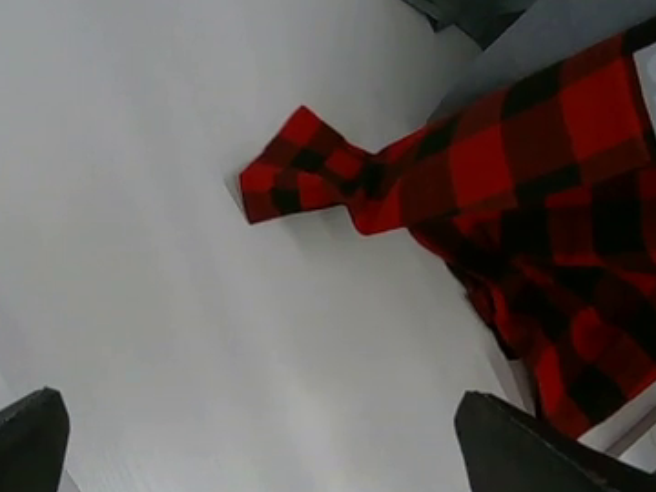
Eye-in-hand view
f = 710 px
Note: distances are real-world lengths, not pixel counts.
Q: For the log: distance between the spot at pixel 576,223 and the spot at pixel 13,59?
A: 0.395 meters
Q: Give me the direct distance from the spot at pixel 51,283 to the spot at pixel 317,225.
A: 0.198 meters
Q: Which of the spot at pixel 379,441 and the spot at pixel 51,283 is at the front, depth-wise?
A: the spot at pixel 51,283
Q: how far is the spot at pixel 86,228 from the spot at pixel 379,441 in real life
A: 0.248 meters
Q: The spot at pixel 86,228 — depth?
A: 0.451 meters
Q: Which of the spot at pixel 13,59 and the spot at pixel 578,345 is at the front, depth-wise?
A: the spot at pixel 13,59
